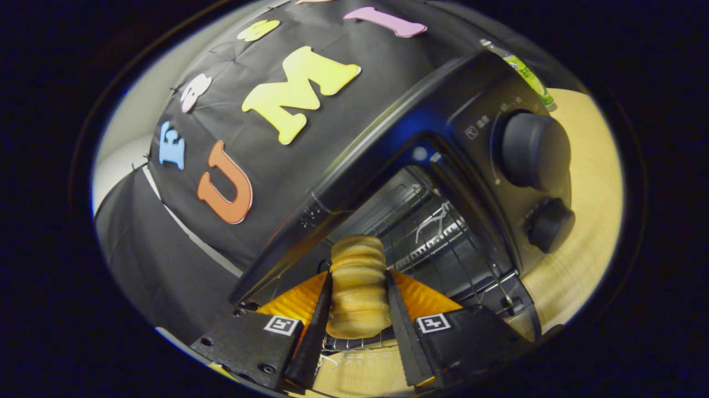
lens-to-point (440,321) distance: 2.3 in.
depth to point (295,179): 20.1 in.
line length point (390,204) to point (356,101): 13.3 in.
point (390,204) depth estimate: 11.2 in.
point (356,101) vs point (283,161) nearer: Point (356,101).
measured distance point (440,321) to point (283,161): 21.4 in.
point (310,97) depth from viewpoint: 17.1 in.
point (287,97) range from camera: 17.5 in.
